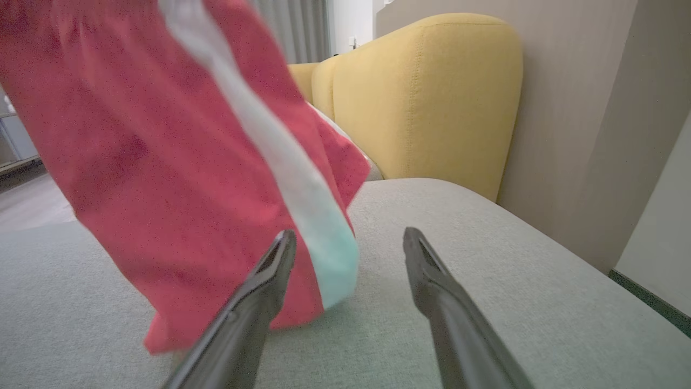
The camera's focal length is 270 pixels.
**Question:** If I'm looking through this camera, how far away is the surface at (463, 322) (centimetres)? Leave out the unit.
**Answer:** 7.0

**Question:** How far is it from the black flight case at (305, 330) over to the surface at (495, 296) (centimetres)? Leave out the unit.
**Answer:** no black flight case in view

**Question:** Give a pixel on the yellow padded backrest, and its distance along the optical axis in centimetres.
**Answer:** (432, 92), 59.0 cm

